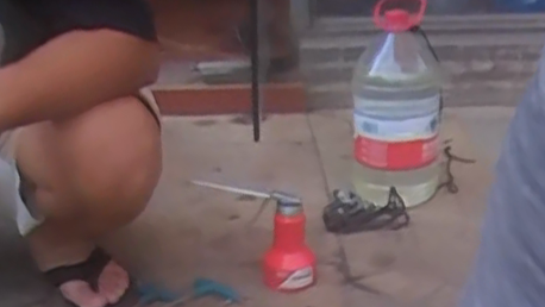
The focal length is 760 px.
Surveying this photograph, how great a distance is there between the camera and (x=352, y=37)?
77.17 inches

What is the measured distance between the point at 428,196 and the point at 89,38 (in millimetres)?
744

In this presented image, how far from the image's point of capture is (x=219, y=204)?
4.260 ft

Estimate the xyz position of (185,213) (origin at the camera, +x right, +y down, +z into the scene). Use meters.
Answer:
(-0.147, 0.101, 1.263)

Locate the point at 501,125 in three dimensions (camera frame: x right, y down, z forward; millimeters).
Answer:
(510, -62, 1720)

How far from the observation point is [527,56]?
76.34 inches

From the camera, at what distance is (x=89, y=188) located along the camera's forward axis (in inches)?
34.10

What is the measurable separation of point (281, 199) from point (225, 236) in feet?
0.57

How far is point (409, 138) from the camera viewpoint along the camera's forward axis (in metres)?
1.31

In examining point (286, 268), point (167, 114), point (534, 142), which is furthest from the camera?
point (167, 114)

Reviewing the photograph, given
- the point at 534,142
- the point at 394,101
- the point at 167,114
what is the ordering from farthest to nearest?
the point at 167,114 → the point at 394,101 → the point at 534,142

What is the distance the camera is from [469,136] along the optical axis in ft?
5.45

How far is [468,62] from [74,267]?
1165mm

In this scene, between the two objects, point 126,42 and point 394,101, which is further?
point 394,101

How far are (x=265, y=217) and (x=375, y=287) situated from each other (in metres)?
0.20

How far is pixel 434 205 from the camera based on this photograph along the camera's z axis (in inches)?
52.33

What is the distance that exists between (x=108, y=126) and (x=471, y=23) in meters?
1.30

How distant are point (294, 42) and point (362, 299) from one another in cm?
98.6

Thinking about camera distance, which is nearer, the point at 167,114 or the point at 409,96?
the point at 409,96

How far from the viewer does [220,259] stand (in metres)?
1.15

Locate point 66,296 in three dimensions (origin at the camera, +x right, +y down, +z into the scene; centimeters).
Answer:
(-28.5, 19.8, 103.1)

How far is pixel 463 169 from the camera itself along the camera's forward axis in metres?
1.53

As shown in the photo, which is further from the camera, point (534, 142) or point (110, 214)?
point (110, 214)
